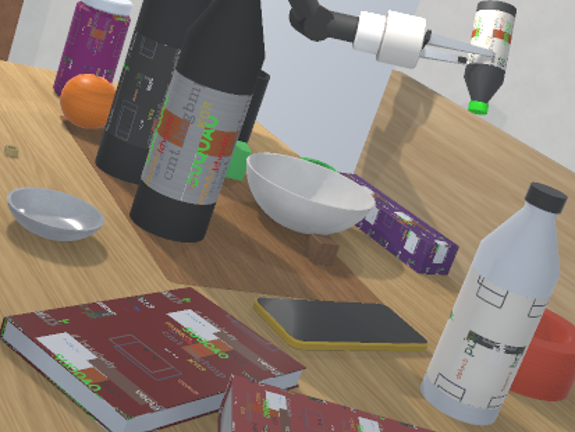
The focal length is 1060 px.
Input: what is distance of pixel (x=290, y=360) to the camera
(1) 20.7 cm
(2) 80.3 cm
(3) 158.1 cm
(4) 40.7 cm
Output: (2) 80.3 cm
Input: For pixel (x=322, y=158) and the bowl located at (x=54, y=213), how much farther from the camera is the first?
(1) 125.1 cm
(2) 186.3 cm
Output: (2) 186.3 cm
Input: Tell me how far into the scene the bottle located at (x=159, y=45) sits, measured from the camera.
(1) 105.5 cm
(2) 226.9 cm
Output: (1) 105.5 cm
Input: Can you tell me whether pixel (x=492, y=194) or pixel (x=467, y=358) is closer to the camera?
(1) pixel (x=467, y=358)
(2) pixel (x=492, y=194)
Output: (1) pixel (x=467, y=358)
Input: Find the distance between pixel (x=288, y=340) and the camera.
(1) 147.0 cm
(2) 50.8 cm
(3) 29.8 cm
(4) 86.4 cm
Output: (4) 86.4 cm
